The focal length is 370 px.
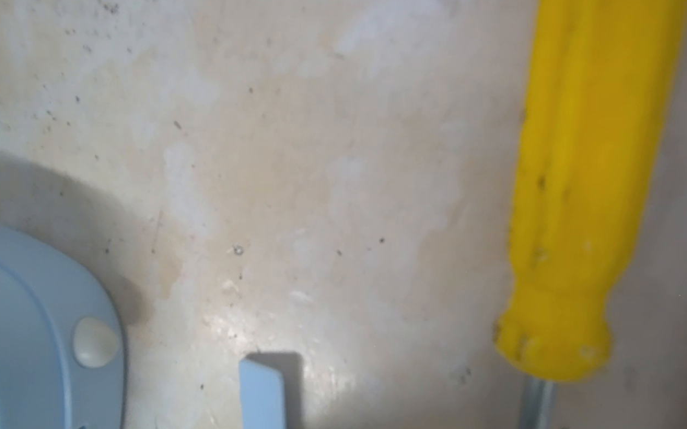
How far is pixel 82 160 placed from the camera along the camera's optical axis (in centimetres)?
10.8

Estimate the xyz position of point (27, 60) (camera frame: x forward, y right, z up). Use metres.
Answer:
(0.112, -0.100, 0.045)

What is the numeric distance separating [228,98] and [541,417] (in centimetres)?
9.4

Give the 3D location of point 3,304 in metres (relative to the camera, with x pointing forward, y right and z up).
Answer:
(0.082, -0.087, -0.021)

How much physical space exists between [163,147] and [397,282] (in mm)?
70

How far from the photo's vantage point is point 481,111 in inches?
2.98

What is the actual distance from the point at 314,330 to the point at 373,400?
0.069 ft

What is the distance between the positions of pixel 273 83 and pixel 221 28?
0.019 metres

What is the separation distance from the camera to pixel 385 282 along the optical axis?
8.3 centimetres

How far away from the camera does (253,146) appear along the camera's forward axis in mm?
90

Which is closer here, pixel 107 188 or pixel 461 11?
pixel 461 11

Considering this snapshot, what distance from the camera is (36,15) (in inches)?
4.28

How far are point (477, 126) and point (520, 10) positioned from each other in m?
0.018

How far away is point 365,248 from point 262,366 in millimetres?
40

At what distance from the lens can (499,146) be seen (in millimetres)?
75

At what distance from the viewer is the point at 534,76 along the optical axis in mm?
63

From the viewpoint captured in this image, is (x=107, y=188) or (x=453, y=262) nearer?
(x=453, y=262)

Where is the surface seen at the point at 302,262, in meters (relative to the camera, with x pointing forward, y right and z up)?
(0.088, -0.010, -0.011)

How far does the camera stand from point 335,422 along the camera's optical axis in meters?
0.089

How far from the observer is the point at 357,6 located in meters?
0.081
